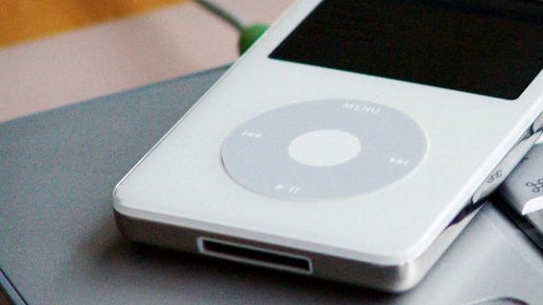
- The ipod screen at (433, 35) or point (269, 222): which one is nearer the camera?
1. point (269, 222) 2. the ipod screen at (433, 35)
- 1. point (269, 222)
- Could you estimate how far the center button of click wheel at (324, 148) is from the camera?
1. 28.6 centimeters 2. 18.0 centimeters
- 1. 28.6 centimeters
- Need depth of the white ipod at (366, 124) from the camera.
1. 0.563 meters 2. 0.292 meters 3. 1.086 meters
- 2. 0.292 meters
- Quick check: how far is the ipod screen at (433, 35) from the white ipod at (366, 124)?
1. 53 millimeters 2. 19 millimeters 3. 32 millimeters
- 3. 32 millimeters
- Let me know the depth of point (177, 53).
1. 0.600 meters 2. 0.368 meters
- 2. 0.368 meters
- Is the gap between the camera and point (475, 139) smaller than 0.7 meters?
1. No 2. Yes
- 2. Yes
